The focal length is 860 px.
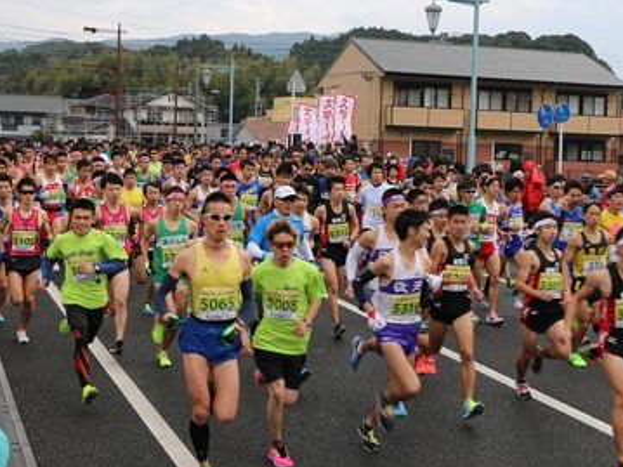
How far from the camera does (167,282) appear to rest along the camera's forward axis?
6511 mm

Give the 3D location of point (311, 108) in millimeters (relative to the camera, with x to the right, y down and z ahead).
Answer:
(-1, -5052, 34397)

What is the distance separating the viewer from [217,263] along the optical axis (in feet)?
21.2

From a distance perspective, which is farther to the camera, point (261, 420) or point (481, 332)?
point (481, 332)

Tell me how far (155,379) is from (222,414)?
2.71m

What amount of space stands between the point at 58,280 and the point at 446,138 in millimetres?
38014

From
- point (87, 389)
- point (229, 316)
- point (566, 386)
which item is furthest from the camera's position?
point (566, 386)

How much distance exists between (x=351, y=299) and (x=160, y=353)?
461 centimetres

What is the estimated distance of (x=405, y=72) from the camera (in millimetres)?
47036

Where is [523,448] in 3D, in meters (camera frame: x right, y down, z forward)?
(1.69, 1.71, 6.94)

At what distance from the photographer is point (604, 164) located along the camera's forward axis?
51.4m

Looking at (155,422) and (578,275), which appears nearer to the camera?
(155,422)

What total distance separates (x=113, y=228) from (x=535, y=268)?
208 inches

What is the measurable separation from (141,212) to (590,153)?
4424 cm

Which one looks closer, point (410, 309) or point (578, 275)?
point (410, 309)

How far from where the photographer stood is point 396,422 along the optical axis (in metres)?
7.60

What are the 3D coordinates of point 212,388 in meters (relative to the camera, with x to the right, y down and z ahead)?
(-0.72, 1.12, 6.26)

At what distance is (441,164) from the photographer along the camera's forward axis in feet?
59.6

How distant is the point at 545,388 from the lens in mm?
8783

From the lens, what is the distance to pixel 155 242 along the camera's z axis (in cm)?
1020

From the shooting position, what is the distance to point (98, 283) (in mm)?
8295

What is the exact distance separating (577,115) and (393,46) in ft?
38.0

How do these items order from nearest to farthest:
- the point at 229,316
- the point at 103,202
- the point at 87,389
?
the point at 229,316, the point at 87,389, the point at 103,202
